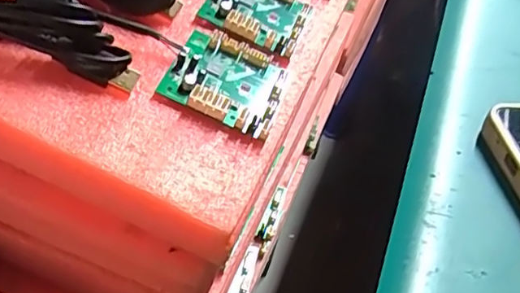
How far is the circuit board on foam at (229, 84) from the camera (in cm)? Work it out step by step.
Opposite edges: (174, 60), (277, 107)
Actual size ≈ 5.8 cm
Apparent size = sqrt((277 - 174)^2 + (107 - 60)^2) = 113 px
Focal length ≈ 590 px
Depth = focal length * actual size / apparent size = 590 * 5.8 / 113 = 30.3 cm
